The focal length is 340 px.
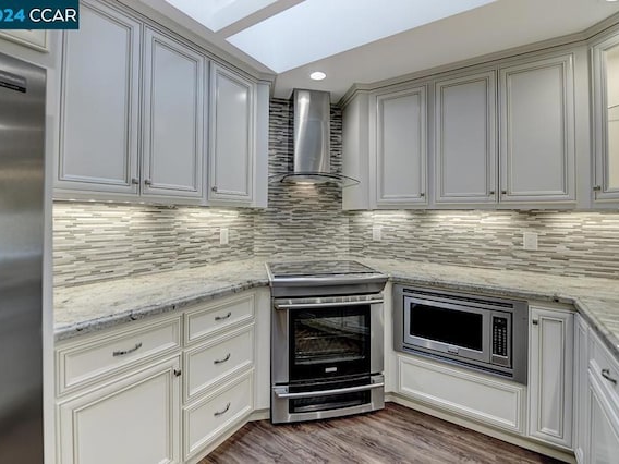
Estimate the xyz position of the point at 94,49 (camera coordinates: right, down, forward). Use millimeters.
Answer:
(-981, -831, 1532)

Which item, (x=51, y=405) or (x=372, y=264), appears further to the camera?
(x=372, y=264)

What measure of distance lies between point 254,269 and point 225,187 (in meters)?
0.62

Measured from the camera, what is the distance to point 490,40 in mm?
2018

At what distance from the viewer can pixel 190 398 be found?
5.48 ft

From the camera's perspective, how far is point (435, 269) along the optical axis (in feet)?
8.16

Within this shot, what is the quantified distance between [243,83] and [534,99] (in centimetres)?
191

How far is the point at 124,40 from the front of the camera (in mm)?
1654

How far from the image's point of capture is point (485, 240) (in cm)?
251

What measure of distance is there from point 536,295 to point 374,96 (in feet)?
5.99

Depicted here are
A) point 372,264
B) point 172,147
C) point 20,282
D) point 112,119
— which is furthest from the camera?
point 372,264

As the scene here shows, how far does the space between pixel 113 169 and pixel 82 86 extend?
1.22 feet

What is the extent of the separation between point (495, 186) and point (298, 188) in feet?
5.10

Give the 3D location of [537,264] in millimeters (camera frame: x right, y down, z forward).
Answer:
(1571, 222, 2317)

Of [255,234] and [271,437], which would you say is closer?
[271,437]

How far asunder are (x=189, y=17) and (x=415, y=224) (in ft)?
7.03

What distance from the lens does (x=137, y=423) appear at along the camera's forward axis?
1422 millimetres

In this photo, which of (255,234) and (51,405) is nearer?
(51,405)

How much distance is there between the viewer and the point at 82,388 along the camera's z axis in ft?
3.97

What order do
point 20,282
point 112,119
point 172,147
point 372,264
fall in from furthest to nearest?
point 372,264 > point 172,147 > point 112,119 > point 20,282

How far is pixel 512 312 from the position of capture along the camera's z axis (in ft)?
6.15

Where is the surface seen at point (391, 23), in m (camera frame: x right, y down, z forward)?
(0.48, -1.22, 1.96)

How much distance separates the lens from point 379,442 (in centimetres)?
195
